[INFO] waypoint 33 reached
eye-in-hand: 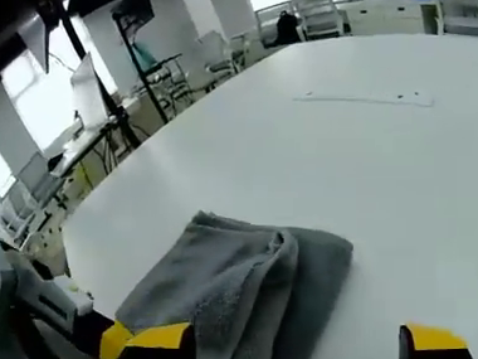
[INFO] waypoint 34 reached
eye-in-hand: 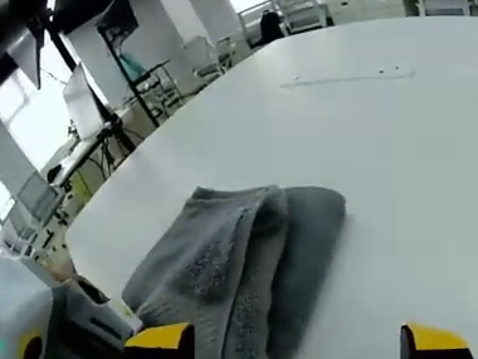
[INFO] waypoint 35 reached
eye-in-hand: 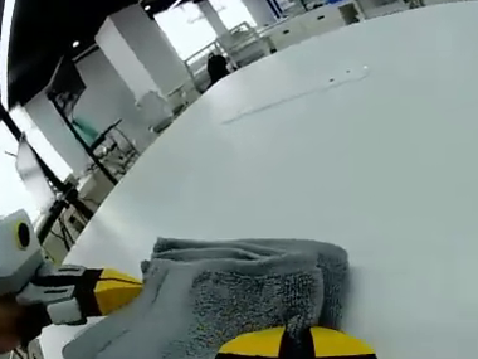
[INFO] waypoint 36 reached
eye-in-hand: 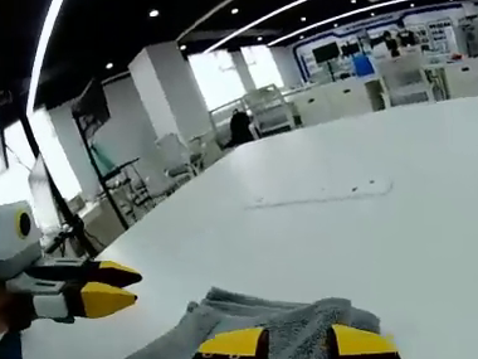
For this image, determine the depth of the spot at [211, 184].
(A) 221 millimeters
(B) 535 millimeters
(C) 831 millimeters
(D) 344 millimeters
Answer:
(C)
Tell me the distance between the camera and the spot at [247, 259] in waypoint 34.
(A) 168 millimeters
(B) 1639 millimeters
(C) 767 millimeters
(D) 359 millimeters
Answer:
(A)
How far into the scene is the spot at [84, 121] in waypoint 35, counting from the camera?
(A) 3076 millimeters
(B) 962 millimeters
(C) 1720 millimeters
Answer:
(C)
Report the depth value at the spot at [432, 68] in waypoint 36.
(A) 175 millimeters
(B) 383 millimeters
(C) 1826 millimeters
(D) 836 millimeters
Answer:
(C)
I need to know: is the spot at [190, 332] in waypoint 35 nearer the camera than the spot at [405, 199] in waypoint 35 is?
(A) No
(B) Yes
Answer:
(B)
